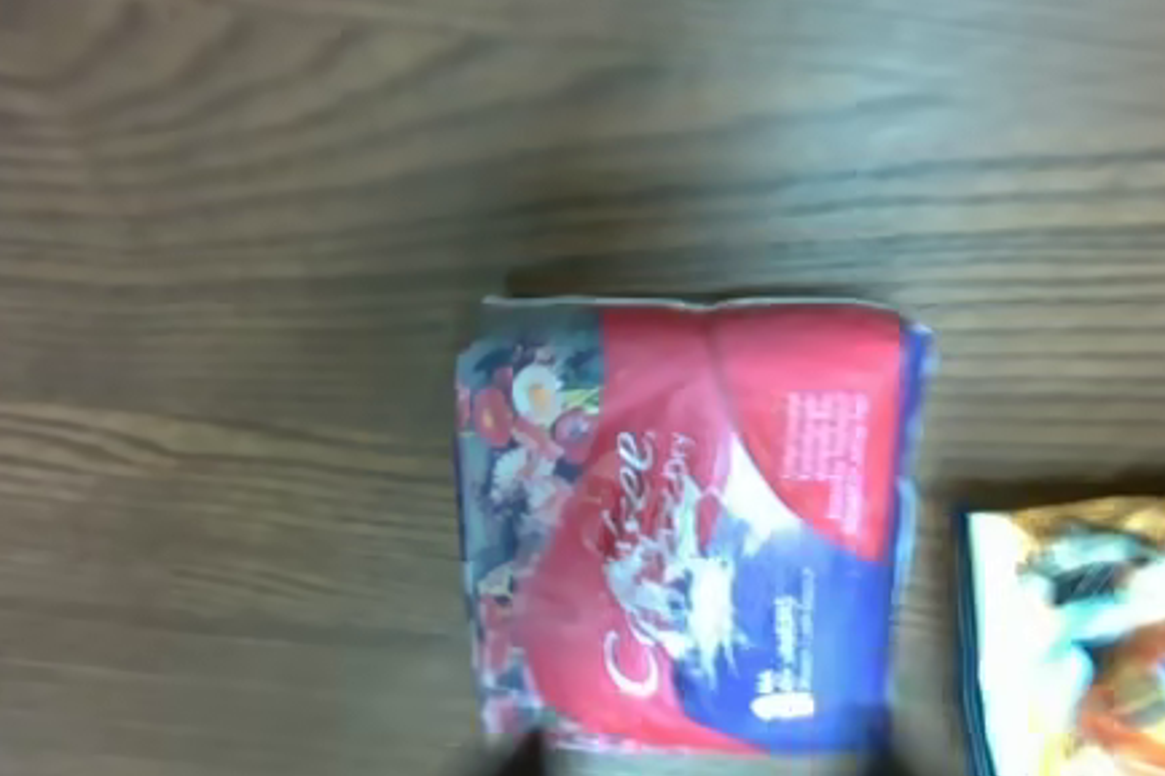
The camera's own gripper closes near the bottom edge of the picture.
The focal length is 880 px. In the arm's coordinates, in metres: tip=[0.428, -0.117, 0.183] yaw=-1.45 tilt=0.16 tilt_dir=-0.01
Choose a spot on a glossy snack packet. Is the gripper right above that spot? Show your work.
Glossy snack packet: pixel (688, 433)
Spot straight below the gripper: (673, 425)
Offset right in the image ≈ 0.004 m
Offset up in the image ≈ -0.002 m
Image right, in the arm's axes = (cos(yaw), sin(yaw)) = (cos(-1.45), sin(-1.45)) = (0.121, -0.993)
Image up, in the arm's axes = (-sin(yaw), cos(yaw)) = (0.993, 0.121)
Move = offset right * image right + offset up * image up = 0.004 * (0.121, -0.993) + (-0.002) * (0.993, 0.121) = (-0.002, -0.004) m
Target = tip + move = (0.428, -0.117) + (-0.002, -0.004) = (0.426, -0.121) m
Distance to move = sqrt((-0.002)^2 + (-0.004)^2) = 0.004 m
Lined up (within 0.02 m)? 0.004 < 0.02, so yes
